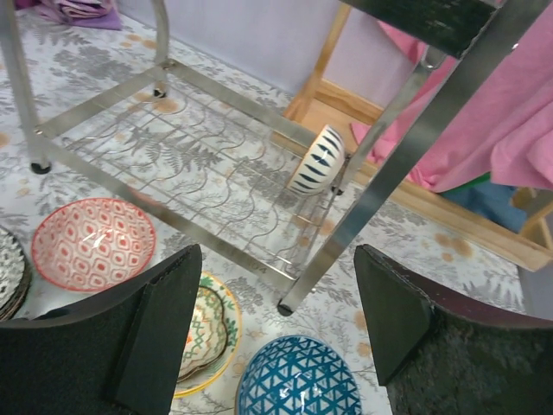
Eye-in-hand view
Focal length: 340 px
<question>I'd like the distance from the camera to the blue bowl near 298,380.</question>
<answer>around 321 millimeters</answer>
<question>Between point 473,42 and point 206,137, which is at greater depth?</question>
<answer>point 206,137</answer>
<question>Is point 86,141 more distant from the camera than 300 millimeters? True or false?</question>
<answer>true</answer>
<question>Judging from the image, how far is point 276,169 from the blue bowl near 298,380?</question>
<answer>around 366 millimeters</answer>
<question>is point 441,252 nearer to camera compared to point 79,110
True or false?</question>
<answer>false</answer>
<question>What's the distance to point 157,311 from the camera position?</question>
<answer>around 98 millimeters</answer>
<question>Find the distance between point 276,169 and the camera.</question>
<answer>around 600 millimeters</answer>
